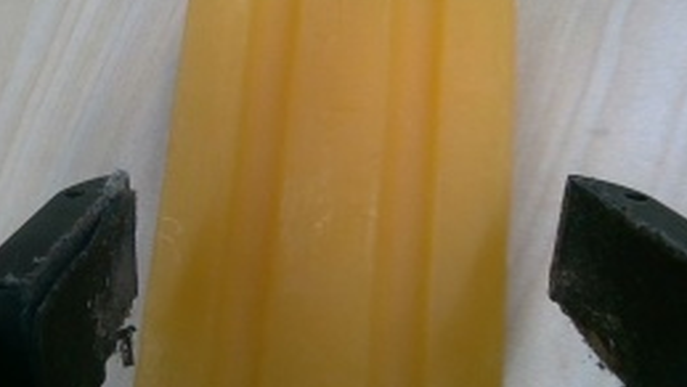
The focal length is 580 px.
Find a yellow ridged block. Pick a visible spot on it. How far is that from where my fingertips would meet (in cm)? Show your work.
Where the fingertips would meet: pixel (343, 210), depth ≈ 11.4 cm
Yellow ridged block: pixel (335, 213), depth ≈ 11.4 cm
Forward = object depth - fingertip depth = 11.4 - 11.4 = 0.0 cm
Right of the fingertips ≈ -0.2 cm
Down from the fingertips ≈ 0.1 cm
Total distance = √(forward² + right² + down²) = √(0.0² + (-0.2)² + 0.1²) = 0.2 cm
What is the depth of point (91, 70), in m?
0.160
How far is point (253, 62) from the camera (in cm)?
12.3
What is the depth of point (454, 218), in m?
0.111
